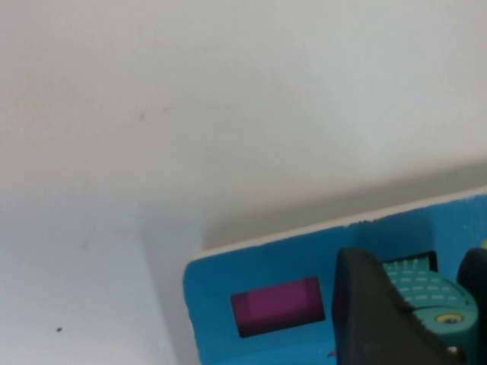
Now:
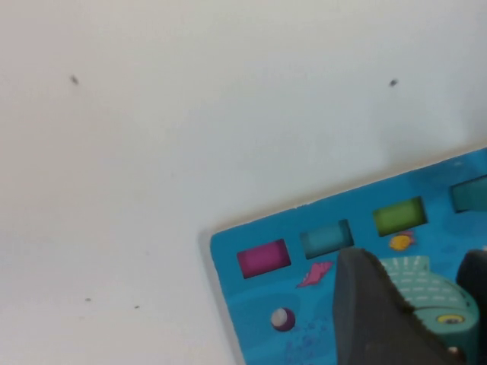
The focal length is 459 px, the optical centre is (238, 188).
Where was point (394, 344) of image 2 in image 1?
on the gripper
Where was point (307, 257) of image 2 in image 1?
hidden
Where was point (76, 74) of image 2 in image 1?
out of view
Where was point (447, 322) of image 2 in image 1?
on the gripper
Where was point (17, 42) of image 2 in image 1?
out of view
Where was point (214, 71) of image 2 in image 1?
out of view
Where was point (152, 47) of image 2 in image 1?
out of view
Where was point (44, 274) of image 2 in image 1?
out of view
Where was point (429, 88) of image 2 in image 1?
out of view
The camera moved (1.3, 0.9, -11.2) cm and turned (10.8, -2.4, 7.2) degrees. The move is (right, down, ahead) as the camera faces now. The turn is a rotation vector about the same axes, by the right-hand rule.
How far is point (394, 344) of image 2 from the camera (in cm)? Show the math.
Match in image 1: it moves with the camera, so can't triangulate
Estimated depth ≈ 7.0 cm
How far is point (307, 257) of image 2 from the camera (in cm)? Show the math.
Match in image 1: hidden, so can't triangulate
Estimated depth ≈ 22.6 cm
